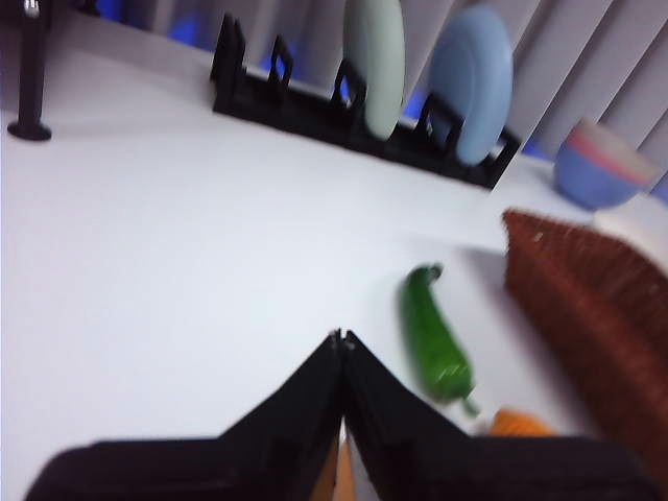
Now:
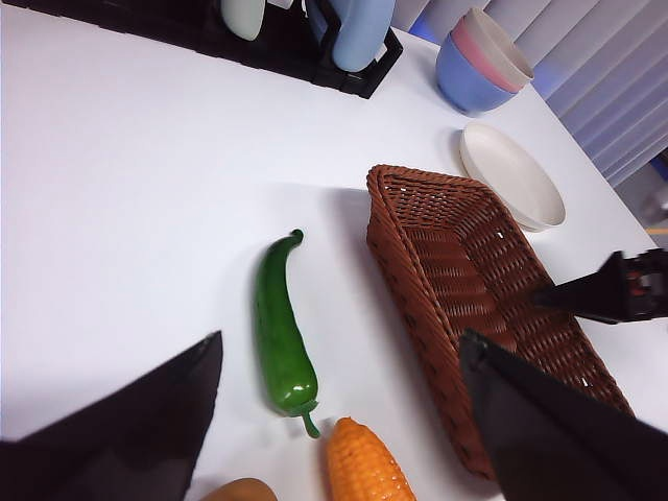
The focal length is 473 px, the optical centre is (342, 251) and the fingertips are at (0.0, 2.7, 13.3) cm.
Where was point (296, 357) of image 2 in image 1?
[447, 339]
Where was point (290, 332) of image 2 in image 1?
[440, 323]
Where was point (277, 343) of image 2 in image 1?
[427, 327]
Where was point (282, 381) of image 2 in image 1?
[434, 360]
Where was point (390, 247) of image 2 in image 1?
[534, 271]
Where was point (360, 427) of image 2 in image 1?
[524, 412]
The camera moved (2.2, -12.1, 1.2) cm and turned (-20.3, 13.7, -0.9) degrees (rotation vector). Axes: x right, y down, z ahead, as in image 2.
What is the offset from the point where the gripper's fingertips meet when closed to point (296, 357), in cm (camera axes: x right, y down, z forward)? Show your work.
Same point in image 1: (447, 339)
Lens distortion: small
Without the rotation = (447, 339) rotated by (20.3, -13.7, 0.9) degrees = (331, 169)
Disparity in y = 169 - 357 = -188 px
Pixels from centre = 169 - 251 = -82 px
Depth = (focal length × move down - pixels from centre × move ahead) / disparity = (473 × (-12.1) - (-82) × 1.2) / (-188) = (-5723.3 - (-98.4)) / (-188) = -5624.9 / (-188) = 29.9 cm
Right of the camera = (x - centre x) × depth / focal length = (296 - 342) × 29.9 / 473 = -2.9 cm
Down from the camera = (y - centre y) × depth / focal length = (357 - 251) × 29.9 / 473 = 6.7 cm
Offset = (right, down, depth) - fingertips = (-2.9, 6.7, 29.9) - (0.0, 2.7, 13.3) = (-2.9, 4.0, 16.6) cm
If I closed now, would that point be between the fingertips? no
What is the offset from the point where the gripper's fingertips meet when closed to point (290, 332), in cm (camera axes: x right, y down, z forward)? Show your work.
Same point in image 1: (440, 323)
Lens distortion: small
Without the rotation = (440, 323) rotated by (20.3, -13.7, 0.9) degrees = (325, 154)
Disparity in y = 154 - 332 = -178 px
Pixels from centre = 154 - 251 = -97 px
Depth = (focal length × move down - pixels from centre × move ahead) / disparity = (473 × (-12.1) - (-97) × 1.2) / (-178) = (-5723.3 - (-116.4)) / (-178) = -5606.9 / (-178) = 31.5 cm
Right of the camera = (x - centre x) × depth / focal length = (290 - 342) × 31.5 / 473 = -3.5 cm
Down from the camera = (y - centre y) × depth / focal length = (332 - 251) × 31.5 / 473 = 5.4 cm
Offset = (right, down, depth) - fingertips = (-3.5, 5.4, 31.5) - (0.0, 2.7, 13.3) = (-3.5, 2.7, 18.2) cm
If I closed now, would that point be between the fingertips? no
